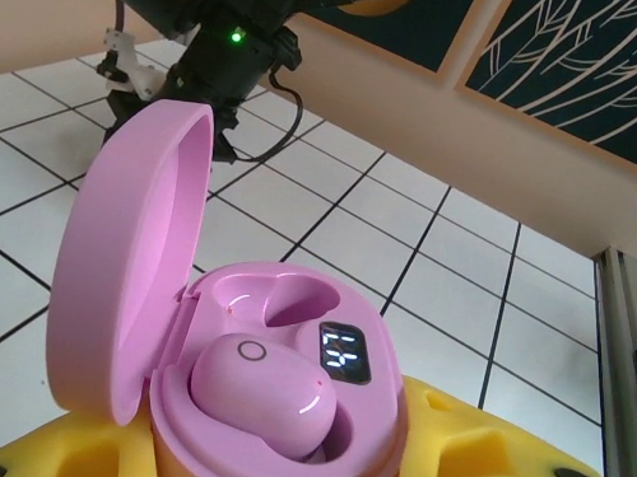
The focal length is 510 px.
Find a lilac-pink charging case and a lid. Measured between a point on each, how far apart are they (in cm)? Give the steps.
Lilac-pink charging case: at (235, 468), depth ~ 6.2 cm
Lid: at (126, 267), depth ~ 5.6 cm
Difference in the image plane ~ 2.8 cm
Depth difference = 6.2 - 5.6 = 0.6 cm
Distance = sqrt(difference in the image plane**2 + depth difference**2) = sqrt(2.8**2 + 0.6**2) = 2.9 cm
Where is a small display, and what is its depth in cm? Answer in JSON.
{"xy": [348, 354], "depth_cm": 8.5}
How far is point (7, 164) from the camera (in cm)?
45.8
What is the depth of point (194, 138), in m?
0.095
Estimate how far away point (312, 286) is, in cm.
10.6
